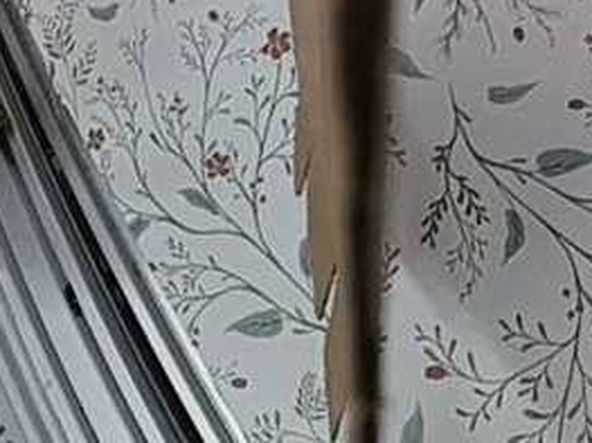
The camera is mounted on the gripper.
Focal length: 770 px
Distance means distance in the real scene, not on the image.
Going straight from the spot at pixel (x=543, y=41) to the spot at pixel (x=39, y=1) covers 35.2 centimeters.
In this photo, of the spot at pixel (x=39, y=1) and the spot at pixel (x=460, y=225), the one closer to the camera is the spot at pixel (x=460, y=225).
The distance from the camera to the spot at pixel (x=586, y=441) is 32.3 centimeters.
